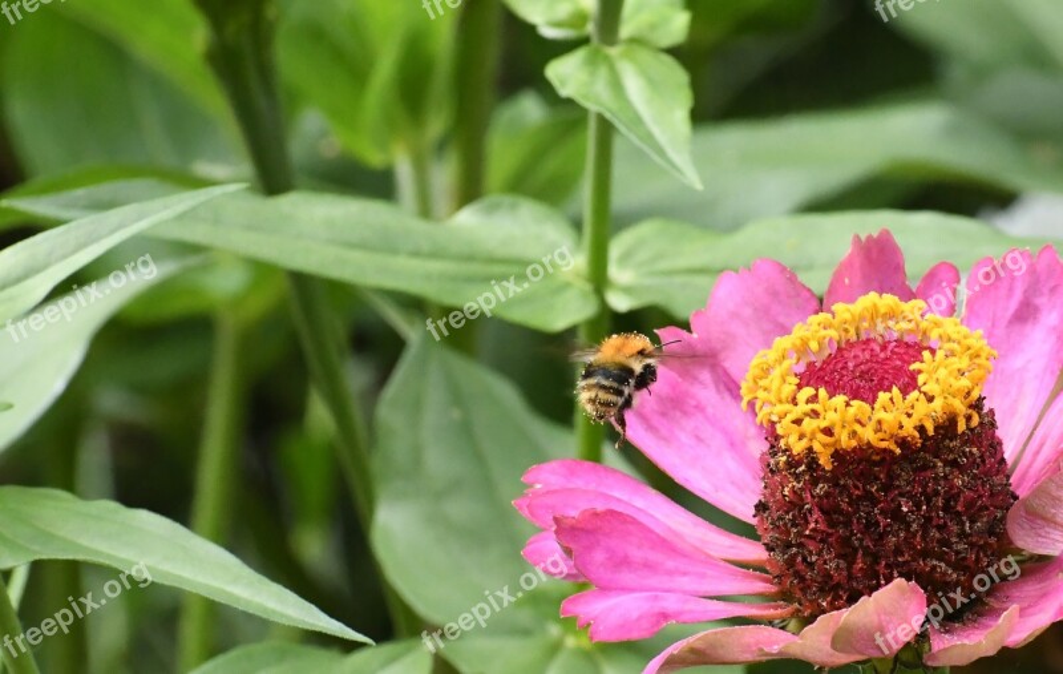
The range from the camera to the yellow stamen ring is 233 millimeters.
The pointed green leaf at column 634, row 99 sits 251 millimeters from the camera.
Of the flower center at column 877, row 453 and the green leaf at column 789, row 242, the one farther from the camera is the green leaf.
Relative to the camera, the pink petal at column 710, row 388 sits at a depth of 253 millimeters.
The depth of point column 916, row 459 is 237 millimeters.
The estimated depth of point column 229, row 577 from the camera is 217 millimeters.
The range from the camera to point column 510, row 420 is 296 millimeters.
